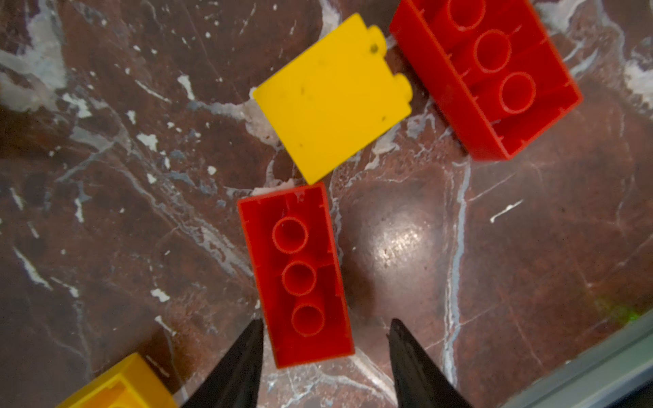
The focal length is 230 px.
[request] I'm about to grab the yellow square at <334, 99>. How wide is it? Reply in plain English.
[reply] Something like 38 millimeters.
